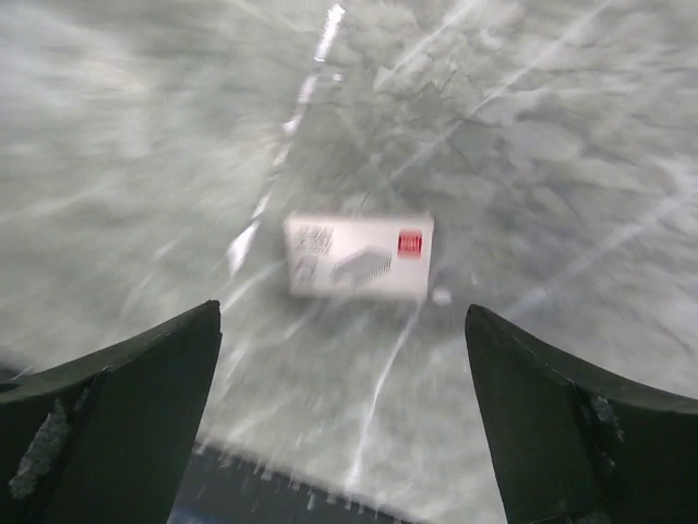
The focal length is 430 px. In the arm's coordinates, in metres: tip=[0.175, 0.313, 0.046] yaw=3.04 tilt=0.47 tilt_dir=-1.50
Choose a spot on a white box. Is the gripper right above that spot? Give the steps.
White box: at (358, 257)
Going straight down, the gripper lands at: (348, 287)
Gap right in the image ≈ 0.004 m
Gap up in the image ≈ 0.012 m
Image right, in the arm's axes = (cos(yaw), sin(yaw)) = (cos(3.04), sin(3.04)) = (-0.995, 0.101)
Image up, in the arm's axes = (-sin(yaw), cos(yaw)) = (-0.101, -0.995)
Move = gap right × image right + gap up × image up = 0.004 × (-0.995, 0.101) + 0.012 × (-0.101, -0.995) = (-0.005, -0.012) m
Target = tip + move = (0.175, 0.313) + (-0.005, -0.012) = (0.170, 0.301) m
Distance to move = √((-0.005)² + (-0.012)²) = 0.013 m
Lined up (within 0.02 m)? 0.013 < 0.02, so yes
